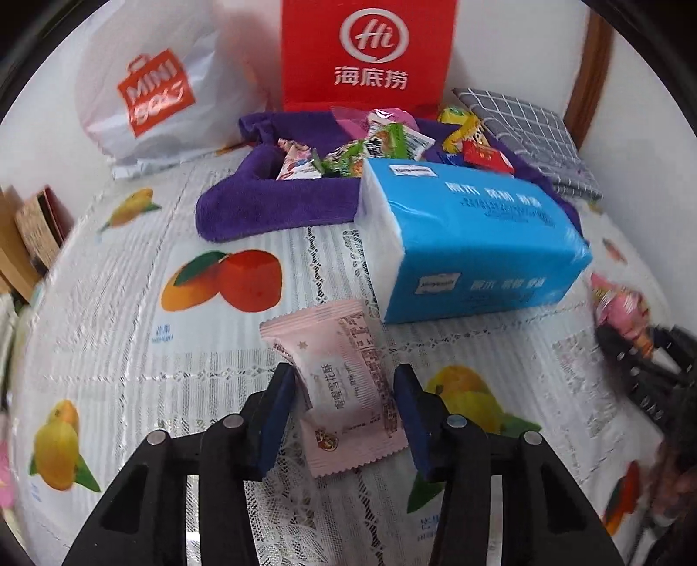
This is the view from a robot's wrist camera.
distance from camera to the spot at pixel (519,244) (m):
0.113
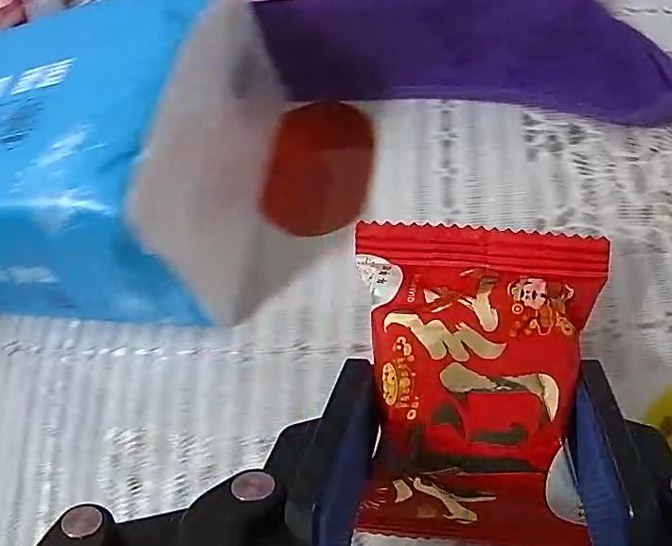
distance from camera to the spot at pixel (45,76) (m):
0.145
